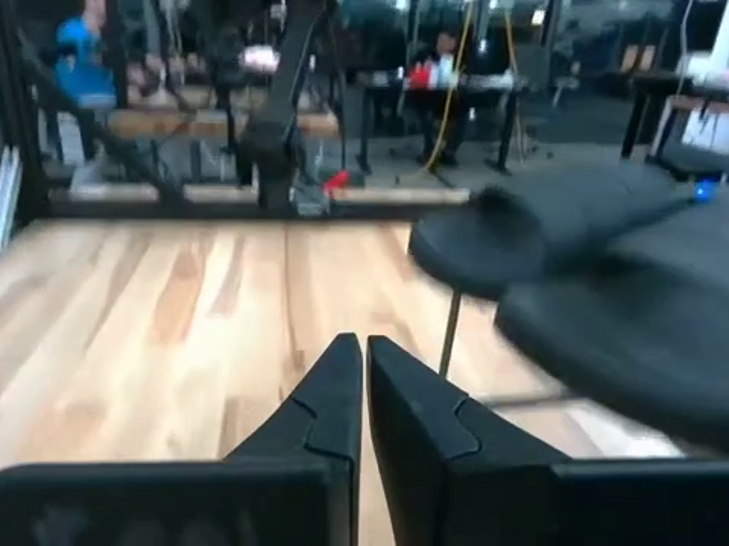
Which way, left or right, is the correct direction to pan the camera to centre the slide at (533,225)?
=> right
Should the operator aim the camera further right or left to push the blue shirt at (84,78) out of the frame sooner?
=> right
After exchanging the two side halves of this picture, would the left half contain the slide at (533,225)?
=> yes
